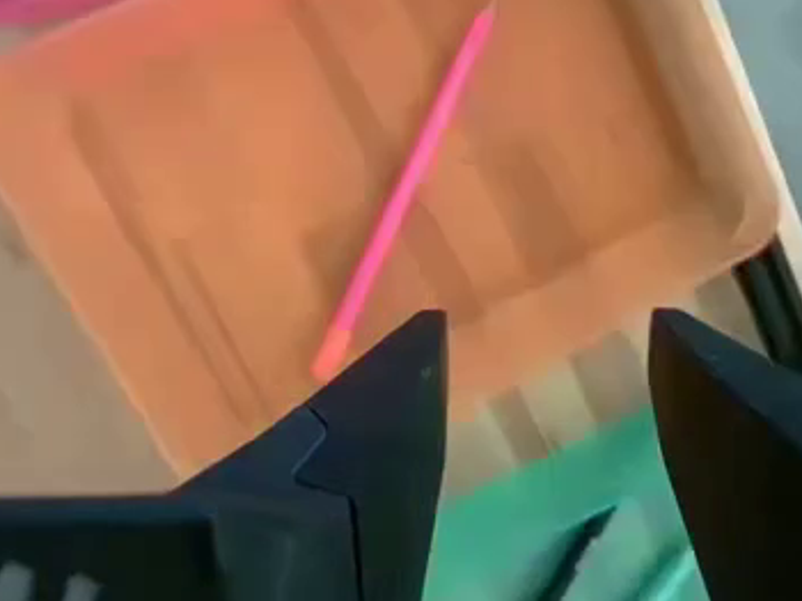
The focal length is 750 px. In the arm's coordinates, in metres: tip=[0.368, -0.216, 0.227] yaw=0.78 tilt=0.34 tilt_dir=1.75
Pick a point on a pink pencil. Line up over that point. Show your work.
Pink pencil: pixel (386, 232)
Going straight down, the gripper lands at: (409, 214)
Error right in the picture ≈ -0.011 m
Error up in the picture ≈ -0.008 m
Picture right, in the arm's axes = (cos(yaw), sin(yaw)) = (cos(0.78), sin(0.78)) = (0.711, 0.703)
Picture up, in the arm's axes = (-sin(yaw), cos(yaw)) = (-0.703, 0.711)
Move = error right × picture right + error up × picture up = -0.011 × (0.711, 0.703) + (-0.008) × (-0.703, 0.711) = (-0.002, -0.013) m
Target = tip + move = (0.368, -0.216) + (-0.002, -0.013) = (0.366, -0.229) m
Length of the move = √((-0.002)² + (-0.013)²) = 0.013 m
Lined up to begin with (within 0.02 m)? 0.013 < 0.02, so yes
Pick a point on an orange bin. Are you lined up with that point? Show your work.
Orange bin: pixel (191, 131)
Going straight down, the gripper lands at: (409, 214)
Error right in the picture ≈ -0.093 m
Error up in the picture ≈ 0.037 m
Picture right, in the arm's axes = (cos(yaw), sin(yaw)) = (cos(0.78), sin(0.78)) = (0.711, 0.703)
Picture up, in the arm's axes = (-sin(yaw), cos(yaw)) = (-0.703, 0.711)
Move = error right × picture right + error up × picture up = -0.093 × (0.711, 0.703) + 0.037 × (-0.703, 0.711) = (-0.092, -0.039) m
Target = tip + move = (0.368, -0.216) + (-0.092, -0.039) = (0.276, -0.255) m
Length of the move = √((-0.092)² + (-0.039)²) = 0.100 m
Lined up (within 0.02 m)? 0.100 ≥ 0.02, so no
